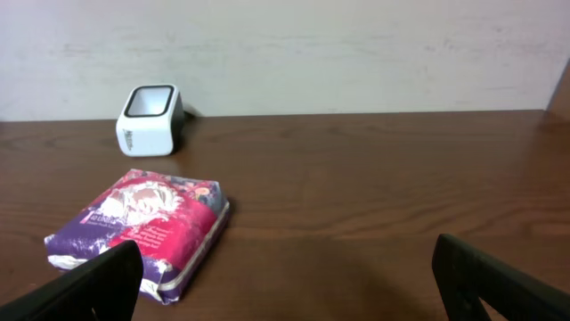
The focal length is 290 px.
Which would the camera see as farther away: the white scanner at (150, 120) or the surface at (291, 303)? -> the white scanner at (150, 120)
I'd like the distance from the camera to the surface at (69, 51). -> approximately 54.7 centimeters
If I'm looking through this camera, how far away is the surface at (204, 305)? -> approximately 25.5 centimeters
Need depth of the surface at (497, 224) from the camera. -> approximately 32.7 centimeters
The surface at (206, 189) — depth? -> approximately 30.9 centimeters
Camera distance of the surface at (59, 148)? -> approximately 51.6 centimeters
